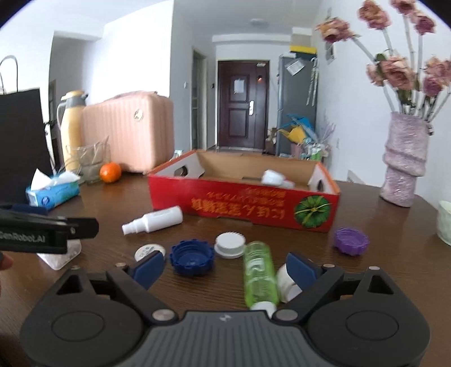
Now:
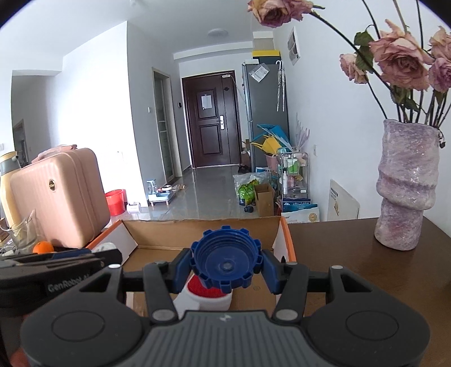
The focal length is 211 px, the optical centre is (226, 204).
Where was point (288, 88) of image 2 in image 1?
[319, 85]
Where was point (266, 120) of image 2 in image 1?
[296, 111]
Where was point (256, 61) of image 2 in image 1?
[293, 55]
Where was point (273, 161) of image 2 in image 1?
[297, 149]
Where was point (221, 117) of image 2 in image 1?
[251, 103]
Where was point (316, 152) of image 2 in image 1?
[338, 145]
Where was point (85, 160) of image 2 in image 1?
[166, 104]
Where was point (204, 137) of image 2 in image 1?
[232, 119]
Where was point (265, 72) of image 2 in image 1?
[300, 67]
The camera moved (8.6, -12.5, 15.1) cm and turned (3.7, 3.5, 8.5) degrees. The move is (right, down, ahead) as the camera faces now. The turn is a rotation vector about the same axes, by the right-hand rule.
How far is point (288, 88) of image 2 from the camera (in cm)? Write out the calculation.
Same point in image 1: (319, 85)
Lens distortion: too large to triangulate
Depth by eye ≈ 228.1 cm
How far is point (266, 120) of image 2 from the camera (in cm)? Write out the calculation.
Same point in image 1: (296, 111)
Lens distortion: too large to triangulate
Depth by eye ≈ 265.9 cm
